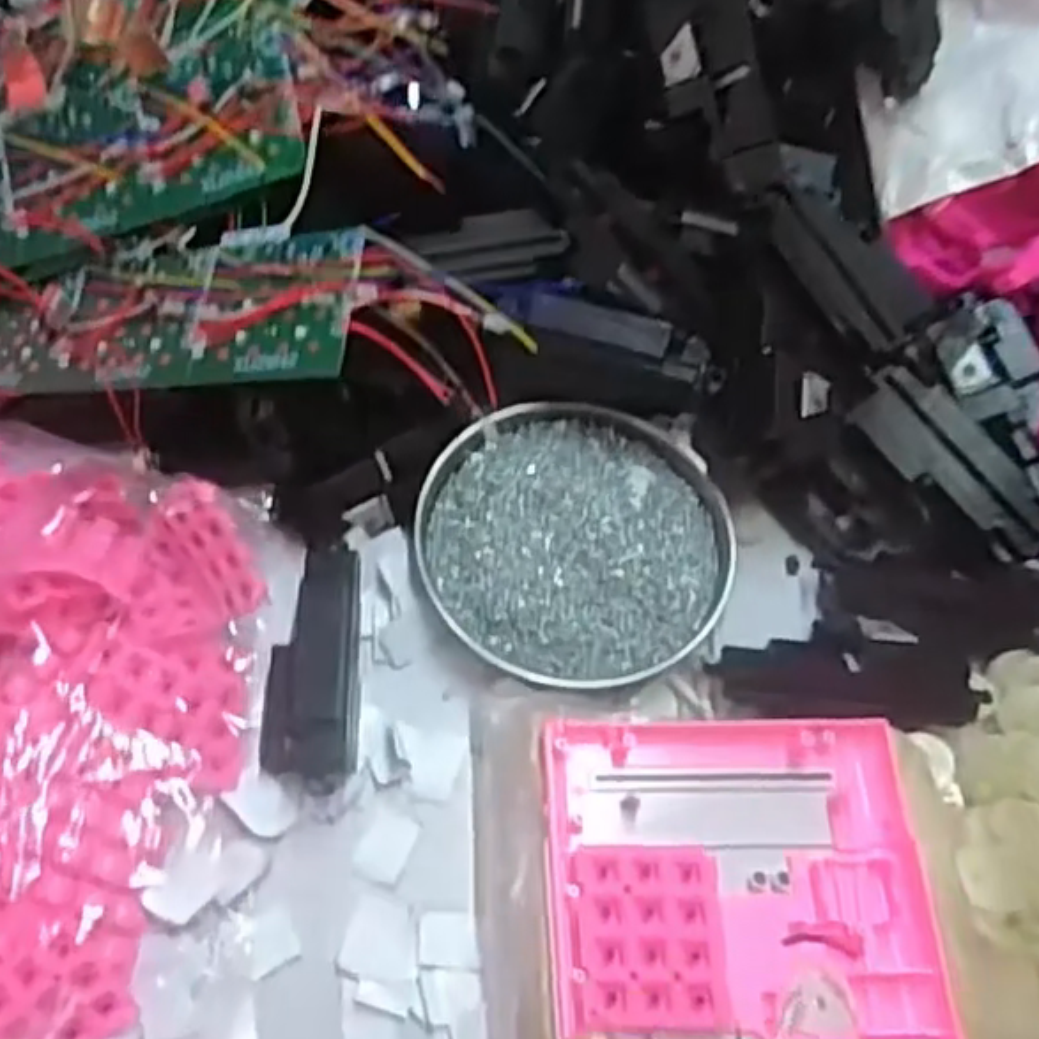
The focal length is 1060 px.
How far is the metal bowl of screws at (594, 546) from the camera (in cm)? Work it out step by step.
Edge pixels: (412, 549), (736, 552)
Real size ≈ 14.4 cm
Size in pixels = √((736 - 412)² + (552 - 549)²) = 324 px
Depth = focal length × real size / size in pixels = 1060 × 14.4 / 324 = 47.1 cm
